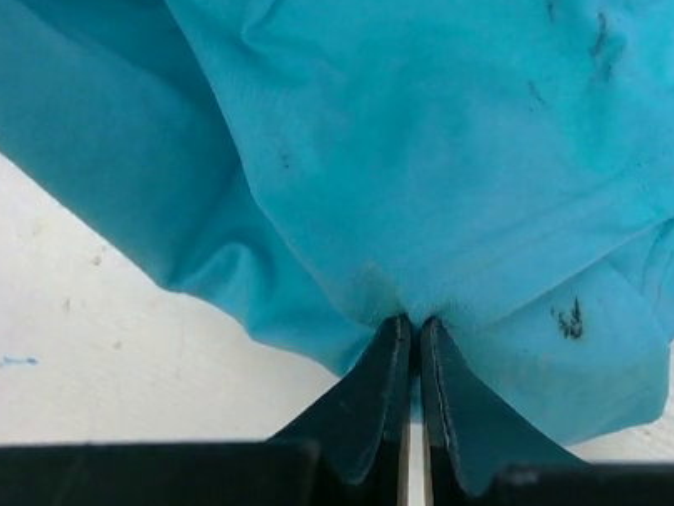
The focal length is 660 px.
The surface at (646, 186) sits 7 inches from the camera.
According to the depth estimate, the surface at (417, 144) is 7 inches from the camera.
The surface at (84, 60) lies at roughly 7 inches from the camera.
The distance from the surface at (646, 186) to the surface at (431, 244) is 3 inches.
